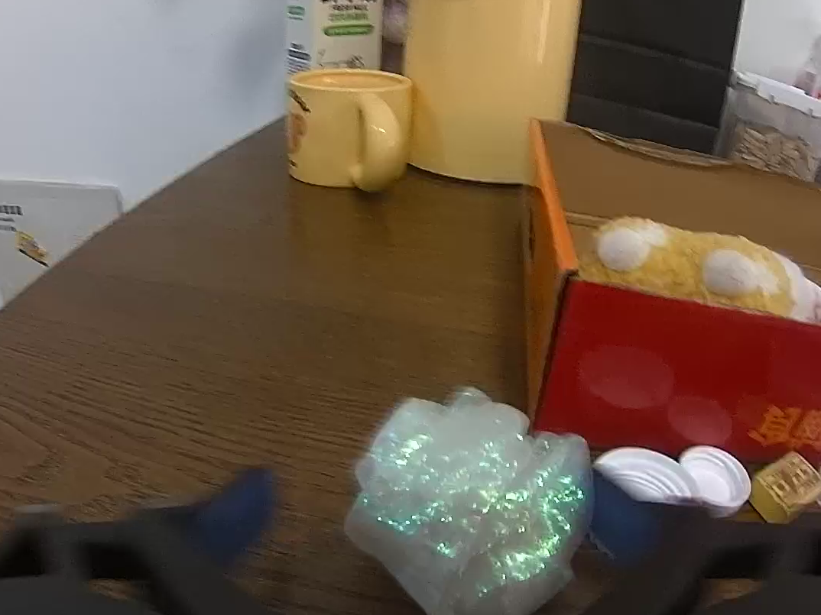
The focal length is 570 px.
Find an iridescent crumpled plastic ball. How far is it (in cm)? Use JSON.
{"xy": [470, 506], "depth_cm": 12.5}
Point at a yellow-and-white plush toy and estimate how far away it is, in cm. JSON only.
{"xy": [692, 265], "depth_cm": 21.3}
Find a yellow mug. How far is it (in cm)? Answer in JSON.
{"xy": [352, 139], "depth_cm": 38.3}
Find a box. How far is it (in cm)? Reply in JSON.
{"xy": [776, 380], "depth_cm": 17.5}
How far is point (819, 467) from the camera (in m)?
0.197
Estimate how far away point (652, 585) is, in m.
0.070
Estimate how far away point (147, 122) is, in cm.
73.6
